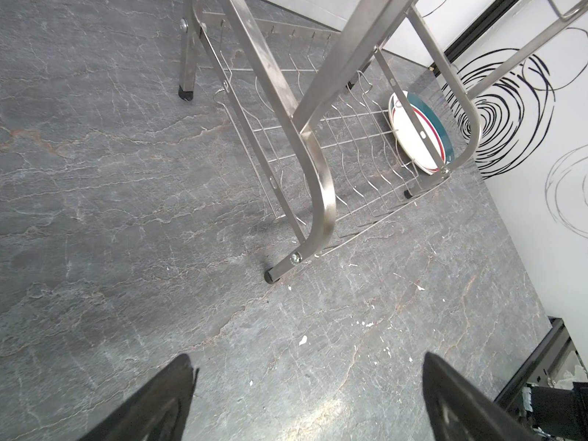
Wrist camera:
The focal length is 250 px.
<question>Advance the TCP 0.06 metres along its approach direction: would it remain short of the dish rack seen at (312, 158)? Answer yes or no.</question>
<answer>yes</answer>
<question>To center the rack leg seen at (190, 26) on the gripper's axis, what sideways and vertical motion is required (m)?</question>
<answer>left: 0.11 metres; up: 0.14 metres</answer>
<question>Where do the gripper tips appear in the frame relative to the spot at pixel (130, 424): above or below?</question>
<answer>above</answer>
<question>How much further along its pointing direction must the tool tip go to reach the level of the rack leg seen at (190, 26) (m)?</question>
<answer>about 0.22 metres</answer>
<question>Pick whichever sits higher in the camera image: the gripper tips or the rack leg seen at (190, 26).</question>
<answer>the rack leg seen at (190, 26)</answer>
